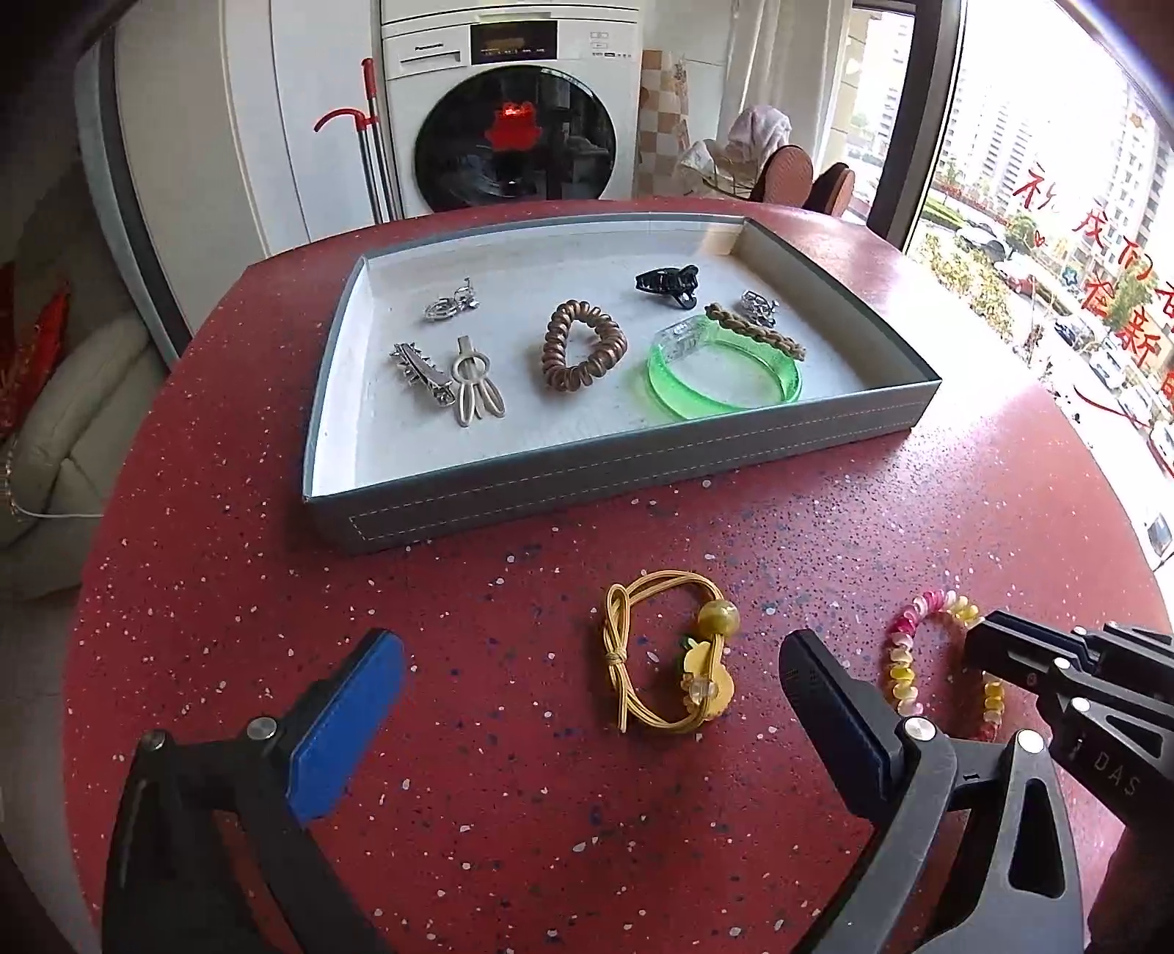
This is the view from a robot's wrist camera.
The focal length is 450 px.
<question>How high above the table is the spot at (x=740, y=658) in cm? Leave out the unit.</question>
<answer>0.0</answer>
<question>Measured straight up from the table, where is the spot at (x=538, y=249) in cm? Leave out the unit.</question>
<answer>1.5</answer>
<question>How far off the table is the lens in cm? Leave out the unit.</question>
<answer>14.0</answer>
